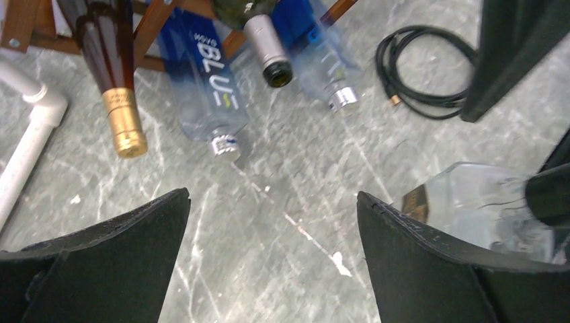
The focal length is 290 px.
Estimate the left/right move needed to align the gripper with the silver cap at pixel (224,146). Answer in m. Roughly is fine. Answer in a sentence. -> The lateral move that lines the hand up with the silver cap at pixel (224,146) is 0.06 meters left.
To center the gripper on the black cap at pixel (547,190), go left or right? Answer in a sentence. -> Aligning the TCP with the black cap at pixel (547,190) requires a shift to the right.
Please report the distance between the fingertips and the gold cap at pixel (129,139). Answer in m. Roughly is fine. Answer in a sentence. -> From the fingertips, the distance to the gold cap at pixel (129,139) comes to 0.19 meters.
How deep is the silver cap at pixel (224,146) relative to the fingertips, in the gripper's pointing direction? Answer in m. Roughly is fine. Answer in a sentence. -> In the gripper's forward direction, the gap from the tips to the silver cap at pixel (224,146) measures 0.13 meters.
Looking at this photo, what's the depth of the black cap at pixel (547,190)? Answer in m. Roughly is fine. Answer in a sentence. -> The depth of the black cap at pixel (547,190) is 0.14 meters.
